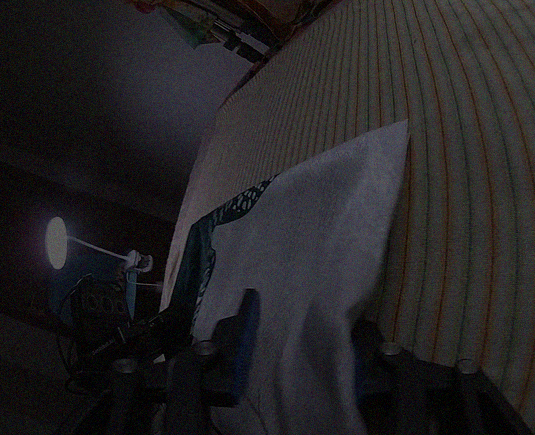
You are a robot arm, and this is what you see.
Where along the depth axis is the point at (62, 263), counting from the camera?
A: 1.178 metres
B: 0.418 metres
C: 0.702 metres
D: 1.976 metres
B
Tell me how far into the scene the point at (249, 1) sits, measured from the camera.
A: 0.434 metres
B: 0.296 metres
B
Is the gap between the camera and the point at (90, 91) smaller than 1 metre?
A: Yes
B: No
A
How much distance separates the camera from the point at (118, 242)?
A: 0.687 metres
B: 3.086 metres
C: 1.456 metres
C
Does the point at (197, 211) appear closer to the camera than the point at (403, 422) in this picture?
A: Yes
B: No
B
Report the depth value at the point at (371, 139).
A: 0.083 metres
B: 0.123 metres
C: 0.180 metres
B
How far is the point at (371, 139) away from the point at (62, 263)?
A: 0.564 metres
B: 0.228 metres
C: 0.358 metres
A
